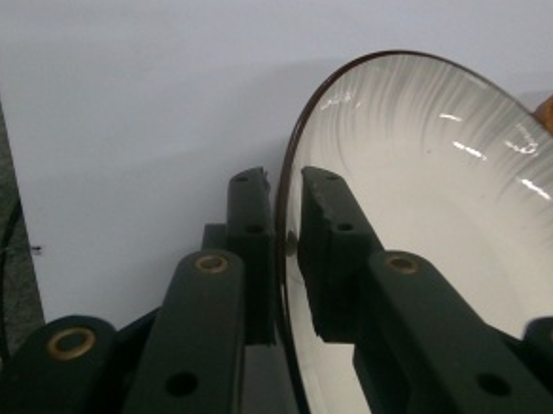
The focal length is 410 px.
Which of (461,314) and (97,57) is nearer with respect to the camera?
(461,314)

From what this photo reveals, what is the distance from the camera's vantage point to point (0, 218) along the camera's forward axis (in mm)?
657

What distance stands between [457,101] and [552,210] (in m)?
0.07

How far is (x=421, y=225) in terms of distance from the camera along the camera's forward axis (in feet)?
0.54

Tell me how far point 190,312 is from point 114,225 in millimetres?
64

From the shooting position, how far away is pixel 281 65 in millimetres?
165

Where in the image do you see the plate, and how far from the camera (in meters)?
(440, 193), 0.172 meters

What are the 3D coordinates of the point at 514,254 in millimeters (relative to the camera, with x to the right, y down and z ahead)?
(101, 20, 179)

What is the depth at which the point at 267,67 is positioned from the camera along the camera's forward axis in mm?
161

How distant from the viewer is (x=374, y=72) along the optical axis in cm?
14.4

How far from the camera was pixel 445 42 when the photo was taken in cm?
22.0

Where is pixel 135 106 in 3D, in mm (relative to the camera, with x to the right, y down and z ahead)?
(-46, -33, 131)

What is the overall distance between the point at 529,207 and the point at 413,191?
5.7cm

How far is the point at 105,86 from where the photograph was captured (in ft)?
0.42

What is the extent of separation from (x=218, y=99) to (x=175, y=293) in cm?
9.5

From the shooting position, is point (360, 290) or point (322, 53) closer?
point (360, 290)

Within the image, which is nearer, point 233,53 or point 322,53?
point 233,53

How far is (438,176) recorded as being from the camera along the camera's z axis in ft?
0.56
